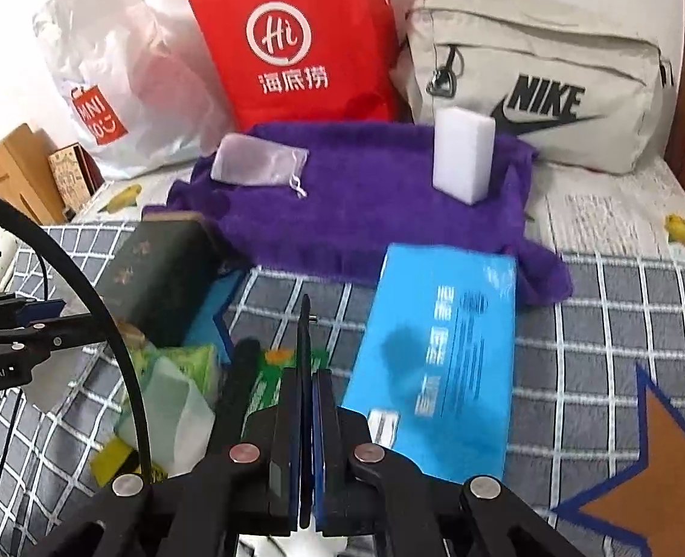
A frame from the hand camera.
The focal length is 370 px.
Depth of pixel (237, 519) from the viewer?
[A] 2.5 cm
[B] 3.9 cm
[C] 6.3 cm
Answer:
[C]
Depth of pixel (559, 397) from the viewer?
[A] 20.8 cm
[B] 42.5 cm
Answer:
[A]
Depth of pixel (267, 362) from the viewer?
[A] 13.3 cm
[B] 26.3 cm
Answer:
[B]
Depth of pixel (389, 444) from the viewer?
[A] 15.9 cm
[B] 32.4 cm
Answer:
[A]
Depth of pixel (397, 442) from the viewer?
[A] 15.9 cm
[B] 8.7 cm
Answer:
[A]
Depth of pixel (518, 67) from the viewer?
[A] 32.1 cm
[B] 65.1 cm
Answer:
[A]
